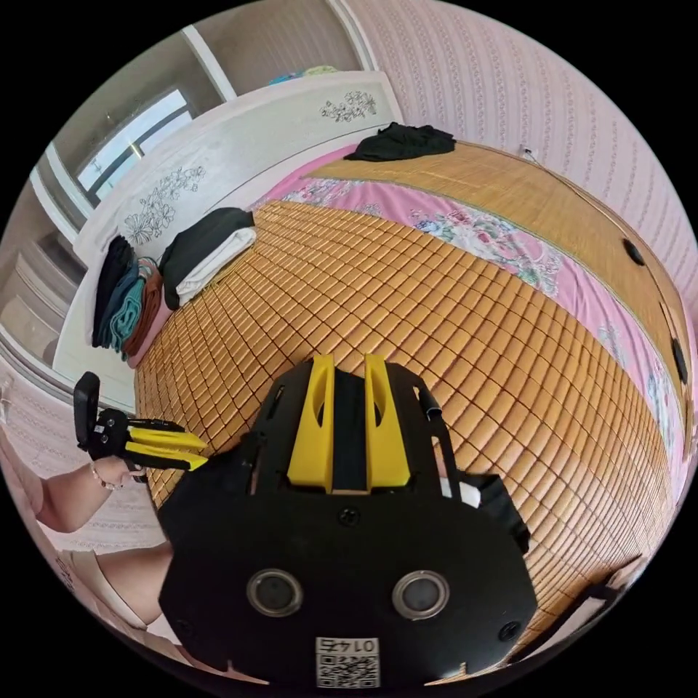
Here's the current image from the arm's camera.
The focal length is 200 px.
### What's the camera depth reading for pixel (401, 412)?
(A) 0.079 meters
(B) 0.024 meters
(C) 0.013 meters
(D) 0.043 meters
(A) 0.079 meters

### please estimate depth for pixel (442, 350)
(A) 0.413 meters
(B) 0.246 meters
(B) 0.246 meters

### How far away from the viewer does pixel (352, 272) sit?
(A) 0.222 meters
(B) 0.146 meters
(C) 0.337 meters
(C) 0.337 meters

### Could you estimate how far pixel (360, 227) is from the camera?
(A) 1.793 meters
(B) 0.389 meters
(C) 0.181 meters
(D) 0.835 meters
(B) 0.389 meters

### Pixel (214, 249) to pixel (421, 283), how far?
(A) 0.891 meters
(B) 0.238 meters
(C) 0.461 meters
(C) 0.461 meters

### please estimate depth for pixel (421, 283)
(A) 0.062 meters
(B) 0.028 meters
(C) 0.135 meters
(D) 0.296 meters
(D) 0.296 meters

